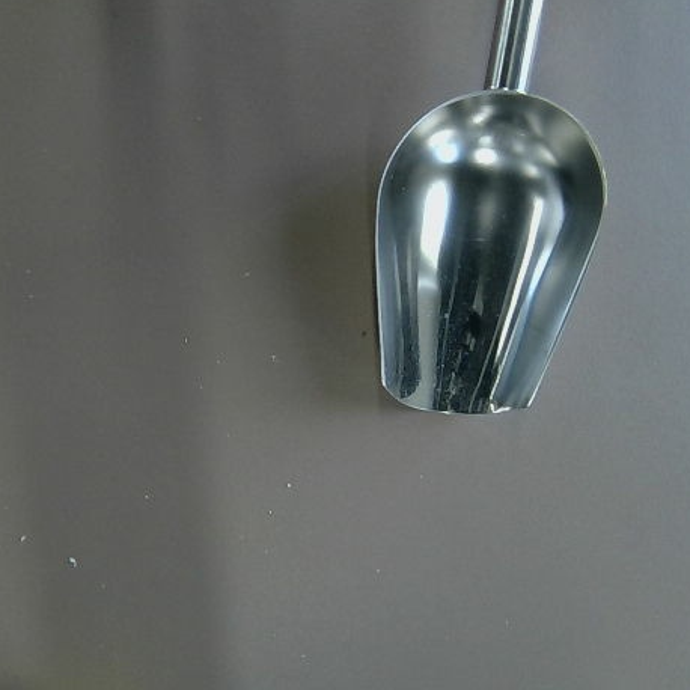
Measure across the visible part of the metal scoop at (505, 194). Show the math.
Actual size ~ 9.4 cm
Opposite edges: (389, 160), (598, 222)
Apparent size = sqrt((598 - 389)**2 + (222 - 160)**2) = 218 px
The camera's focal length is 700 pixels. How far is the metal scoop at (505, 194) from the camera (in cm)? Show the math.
Distance = focal length * actual size / apparent size = 700 * 9.4 / 218 = 30.2 cm
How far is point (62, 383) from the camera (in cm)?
33.9
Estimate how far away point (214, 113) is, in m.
0.33
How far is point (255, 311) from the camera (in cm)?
33.8
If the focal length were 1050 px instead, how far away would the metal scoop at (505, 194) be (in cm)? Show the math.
Distance = focal length * actual size / apparent size = 1050 * 9.4 / 218 = 45.3 cm
